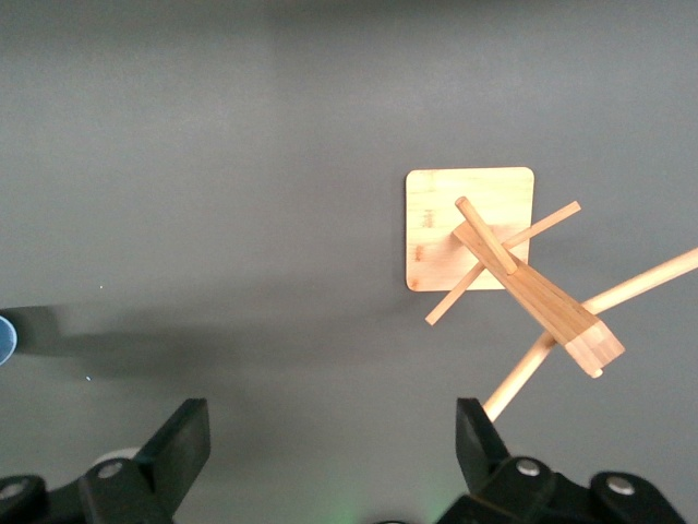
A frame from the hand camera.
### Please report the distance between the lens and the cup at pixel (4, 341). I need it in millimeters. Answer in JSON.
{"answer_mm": 590}

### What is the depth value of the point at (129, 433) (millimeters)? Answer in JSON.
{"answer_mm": 659}

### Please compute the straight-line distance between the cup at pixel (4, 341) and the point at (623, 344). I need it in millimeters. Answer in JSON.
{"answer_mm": 878}

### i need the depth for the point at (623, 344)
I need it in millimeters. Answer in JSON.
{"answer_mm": 599}

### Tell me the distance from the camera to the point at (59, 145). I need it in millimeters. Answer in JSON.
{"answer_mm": 550}

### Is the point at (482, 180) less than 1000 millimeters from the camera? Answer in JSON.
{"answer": true}

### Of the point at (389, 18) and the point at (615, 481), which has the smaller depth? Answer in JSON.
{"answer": "point at (615, 481)"}

